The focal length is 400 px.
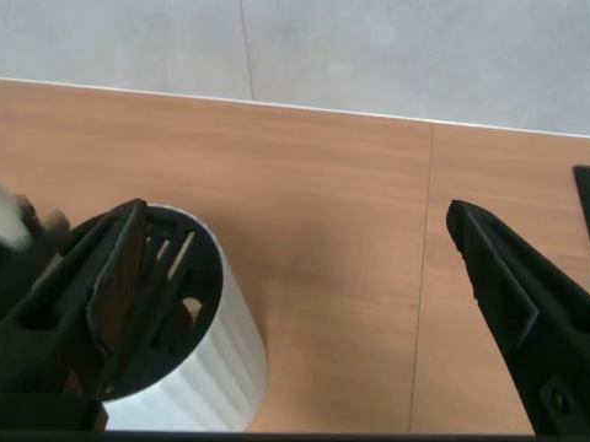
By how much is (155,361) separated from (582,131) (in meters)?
0.668

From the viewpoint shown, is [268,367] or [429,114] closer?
[268,367]

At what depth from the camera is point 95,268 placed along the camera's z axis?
9.5 cm

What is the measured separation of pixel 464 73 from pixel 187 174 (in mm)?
435

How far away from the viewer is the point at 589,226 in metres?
0.505

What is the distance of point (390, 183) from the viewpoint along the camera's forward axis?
0.579 metres

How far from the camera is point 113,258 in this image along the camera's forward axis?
9.9 centimetres

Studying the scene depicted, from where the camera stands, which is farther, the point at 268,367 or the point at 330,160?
the point at 330,160

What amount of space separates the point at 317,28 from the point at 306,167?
0.664ft

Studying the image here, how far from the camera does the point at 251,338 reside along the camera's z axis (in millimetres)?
346

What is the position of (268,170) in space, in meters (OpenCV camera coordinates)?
(-0.042, -0.078, 0.612)

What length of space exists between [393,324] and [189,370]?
257 millimetres

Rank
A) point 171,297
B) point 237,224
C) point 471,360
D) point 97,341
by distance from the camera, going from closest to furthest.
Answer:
point 97,341
point 171,297
point 471,360
point 237,224

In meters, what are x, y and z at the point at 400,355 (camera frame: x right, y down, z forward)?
(0.107, 0.138, 0.418)

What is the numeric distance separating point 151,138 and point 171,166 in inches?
3.78

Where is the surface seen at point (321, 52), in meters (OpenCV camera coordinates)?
(0.039, -0.258, 0.613)

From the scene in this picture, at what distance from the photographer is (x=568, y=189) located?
1.805 ft

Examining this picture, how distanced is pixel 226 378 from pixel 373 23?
499 millimetres

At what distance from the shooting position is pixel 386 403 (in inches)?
15.27

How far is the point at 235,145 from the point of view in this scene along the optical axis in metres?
0.660

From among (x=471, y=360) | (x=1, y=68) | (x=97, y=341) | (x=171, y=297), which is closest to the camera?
(x=97, y=341)

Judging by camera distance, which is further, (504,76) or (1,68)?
(1,68)

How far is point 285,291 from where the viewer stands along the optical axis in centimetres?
47.3
